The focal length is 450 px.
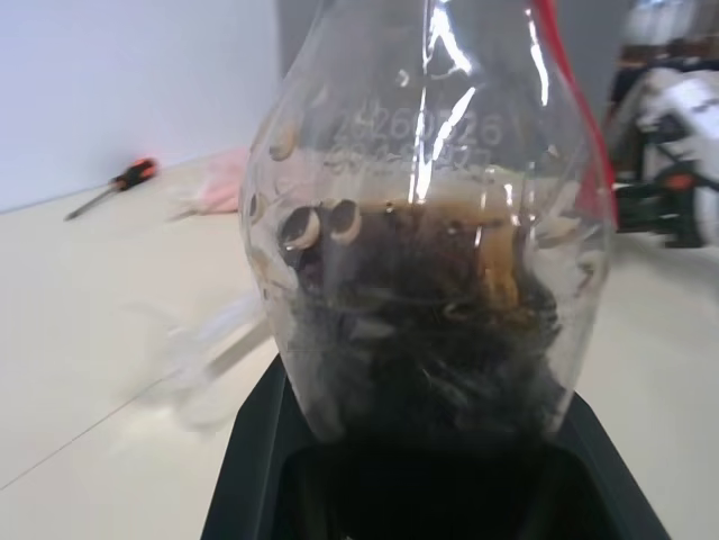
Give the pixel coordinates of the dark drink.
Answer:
[433, 336]

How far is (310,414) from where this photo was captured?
0.06 m

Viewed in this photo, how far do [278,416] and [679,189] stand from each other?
0.37 m

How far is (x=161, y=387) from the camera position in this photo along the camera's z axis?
26.8 centimetres

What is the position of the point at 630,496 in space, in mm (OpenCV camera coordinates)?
(41, 33, 64)

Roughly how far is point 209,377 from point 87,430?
0.228 feet

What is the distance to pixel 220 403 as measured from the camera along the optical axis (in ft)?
0.84

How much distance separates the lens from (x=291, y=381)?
0.215 ft

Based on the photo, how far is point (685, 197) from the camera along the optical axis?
319mm

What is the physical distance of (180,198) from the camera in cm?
56.2

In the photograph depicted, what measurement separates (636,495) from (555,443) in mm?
18

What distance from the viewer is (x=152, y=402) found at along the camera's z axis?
25.9cm

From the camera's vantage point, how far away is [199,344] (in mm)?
298

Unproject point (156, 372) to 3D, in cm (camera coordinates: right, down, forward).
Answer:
(-12.5, 6.2, 27.8)

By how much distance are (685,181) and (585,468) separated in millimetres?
344
